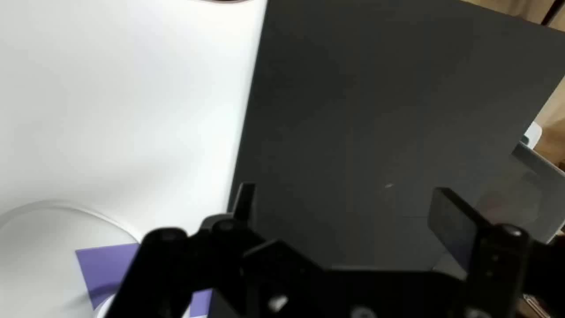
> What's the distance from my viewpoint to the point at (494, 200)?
0.993 m
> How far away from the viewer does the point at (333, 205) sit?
0.674 m
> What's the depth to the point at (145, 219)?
0.568 m
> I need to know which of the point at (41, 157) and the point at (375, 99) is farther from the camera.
The point at (375, 99)
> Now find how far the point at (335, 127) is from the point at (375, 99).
0.082 m
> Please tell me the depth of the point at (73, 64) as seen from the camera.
0.405 m
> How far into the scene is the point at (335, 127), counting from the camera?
0.564 m
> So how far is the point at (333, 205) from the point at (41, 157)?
0.505 m
